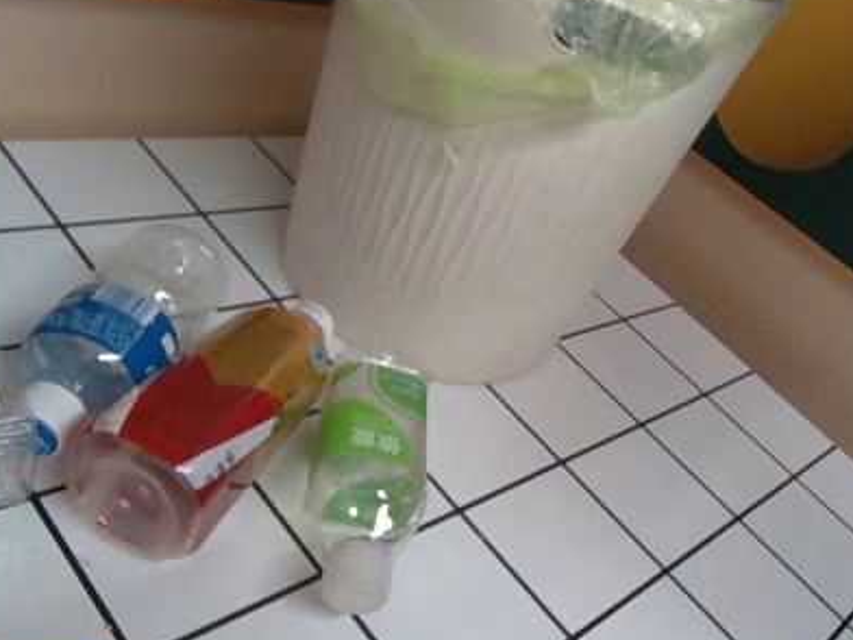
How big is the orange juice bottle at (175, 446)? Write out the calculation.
Real span ≈ 14.7 cm
Edges: (106, 531), (285, 312)
Apparent span = √((285 − 106)² + (531 − 312)²) = 283 px
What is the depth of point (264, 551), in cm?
43.4
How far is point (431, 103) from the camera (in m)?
0.453
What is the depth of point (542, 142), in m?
0.451
